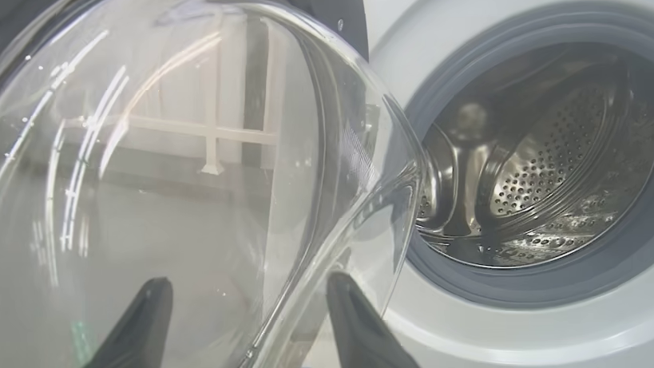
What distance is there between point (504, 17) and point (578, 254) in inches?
11.09

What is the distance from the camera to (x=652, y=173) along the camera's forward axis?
0.456m

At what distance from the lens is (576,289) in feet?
1.640

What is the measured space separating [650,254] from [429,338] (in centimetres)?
25.7

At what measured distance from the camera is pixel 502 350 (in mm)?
537

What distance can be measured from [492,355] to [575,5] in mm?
405

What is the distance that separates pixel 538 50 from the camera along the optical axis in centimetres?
40.2

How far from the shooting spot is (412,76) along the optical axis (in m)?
0.421

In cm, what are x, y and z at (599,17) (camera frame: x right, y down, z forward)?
(23.7, -14.5, 39.3)

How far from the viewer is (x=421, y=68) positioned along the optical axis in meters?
0.418

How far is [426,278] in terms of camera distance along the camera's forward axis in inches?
19.93

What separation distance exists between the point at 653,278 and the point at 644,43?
0.862 ft

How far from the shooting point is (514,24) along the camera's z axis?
0.400 m

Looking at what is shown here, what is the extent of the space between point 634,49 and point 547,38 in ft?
0.243

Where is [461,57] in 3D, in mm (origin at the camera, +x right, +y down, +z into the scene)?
(125, -120, 413)

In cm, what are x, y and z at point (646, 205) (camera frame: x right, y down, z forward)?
(33.3, 2.4, 46.4)

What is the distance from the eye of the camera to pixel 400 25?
40.2 cm
